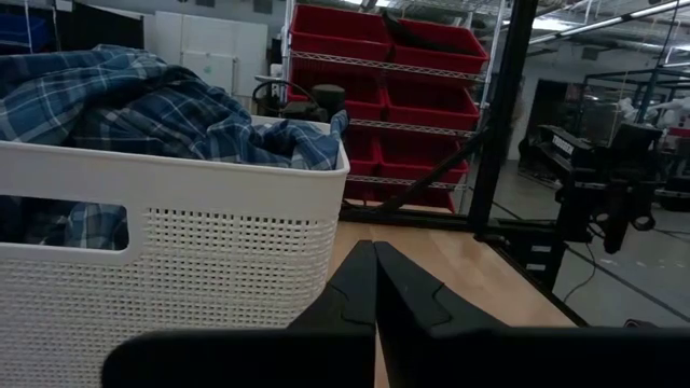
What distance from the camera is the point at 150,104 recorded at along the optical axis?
0.280m

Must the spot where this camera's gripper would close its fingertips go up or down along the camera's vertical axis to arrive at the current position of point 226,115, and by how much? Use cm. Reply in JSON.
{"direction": "up", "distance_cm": 9.0}

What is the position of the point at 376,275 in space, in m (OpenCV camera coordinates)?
(0.007, 0.018, 0.081)

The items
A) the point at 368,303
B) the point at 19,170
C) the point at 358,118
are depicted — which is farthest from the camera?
the point at 358,118

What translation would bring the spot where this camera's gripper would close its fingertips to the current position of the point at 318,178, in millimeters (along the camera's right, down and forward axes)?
(-25, -29, 67)

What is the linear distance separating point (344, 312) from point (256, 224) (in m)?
0.126

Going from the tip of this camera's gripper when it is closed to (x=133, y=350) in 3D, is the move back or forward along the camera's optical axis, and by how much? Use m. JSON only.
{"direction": "back", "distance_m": 0.074}

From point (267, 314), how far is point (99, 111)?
0.659 feet

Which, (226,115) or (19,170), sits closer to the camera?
(19,170)

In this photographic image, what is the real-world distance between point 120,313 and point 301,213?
0.115 meters

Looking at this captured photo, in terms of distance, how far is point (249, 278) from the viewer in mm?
188

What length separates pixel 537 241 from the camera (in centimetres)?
87.0

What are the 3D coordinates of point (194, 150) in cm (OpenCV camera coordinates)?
(-12.2, -3.7, 27.7)

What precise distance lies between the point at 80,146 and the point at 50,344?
0.139 m

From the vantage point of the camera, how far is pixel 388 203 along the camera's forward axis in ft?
2.793

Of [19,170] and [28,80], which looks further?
[28,80]

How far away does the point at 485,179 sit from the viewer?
786mm

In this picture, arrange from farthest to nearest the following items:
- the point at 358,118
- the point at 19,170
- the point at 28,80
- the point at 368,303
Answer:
the point at 358,118
the point at 28,80
the point at 19,170
the point at 368,303

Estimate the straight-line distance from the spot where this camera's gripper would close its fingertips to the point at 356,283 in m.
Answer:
0.035

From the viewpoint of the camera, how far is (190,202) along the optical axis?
0.564 feet

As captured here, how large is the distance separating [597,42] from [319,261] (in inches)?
205.30

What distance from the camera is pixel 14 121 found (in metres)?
0.233

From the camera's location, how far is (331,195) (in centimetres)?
18.5

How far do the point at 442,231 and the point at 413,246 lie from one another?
0.140m

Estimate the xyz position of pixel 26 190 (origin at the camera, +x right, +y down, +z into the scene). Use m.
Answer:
(-0.154, -0.003, 0.166)

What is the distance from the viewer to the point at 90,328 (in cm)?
19.2
